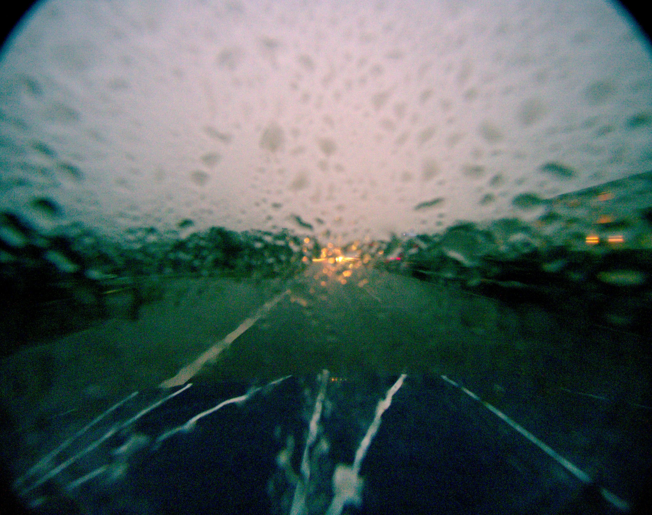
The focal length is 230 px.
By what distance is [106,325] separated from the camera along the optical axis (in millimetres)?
7019

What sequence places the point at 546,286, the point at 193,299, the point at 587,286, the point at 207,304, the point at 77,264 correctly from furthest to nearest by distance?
the point at 77,264, the point at 193,299, the point at 207,304, the point at 546,286, the point at 587,286

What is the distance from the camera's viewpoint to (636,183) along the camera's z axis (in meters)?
26.7

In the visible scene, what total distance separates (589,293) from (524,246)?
47376 mm

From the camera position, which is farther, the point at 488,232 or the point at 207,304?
the point at 488,232

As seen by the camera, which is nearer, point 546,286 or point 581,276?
point 581,276

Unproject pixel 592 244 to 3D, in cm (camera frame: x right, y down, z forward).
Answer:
(3629, -216, 3139)

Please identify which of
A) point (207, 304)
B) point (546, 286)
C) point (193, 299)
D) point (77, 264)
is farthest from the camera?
point (77, 264)

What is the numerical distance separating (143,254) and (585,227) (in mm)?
51129

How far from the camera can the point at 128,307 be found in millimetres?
9706

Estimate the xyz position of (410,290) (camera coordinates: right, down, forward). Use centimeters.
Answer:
(391, 143, 1081)

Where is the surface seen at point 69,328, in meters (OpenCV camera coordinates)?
(-7.30, 1.94, 6.49)

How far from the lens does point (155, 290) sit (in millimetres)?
16730

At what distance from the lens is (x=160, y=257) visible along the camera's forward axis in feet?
240

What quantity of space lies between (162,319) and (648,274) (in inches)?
482

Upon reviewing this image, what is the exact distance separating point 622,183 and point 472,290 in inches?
1432

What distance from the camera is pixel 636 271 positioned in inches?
191

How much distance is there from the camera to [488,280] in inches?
358

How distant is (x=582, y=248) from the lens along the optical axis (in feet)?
107

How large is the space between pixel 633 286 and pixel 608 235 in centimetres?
3859

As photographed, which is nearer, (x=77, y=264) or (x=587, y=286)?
(x=587, y=286)

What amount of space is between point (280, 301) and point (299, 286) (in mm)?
4400

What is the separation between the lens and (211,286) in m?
17.3
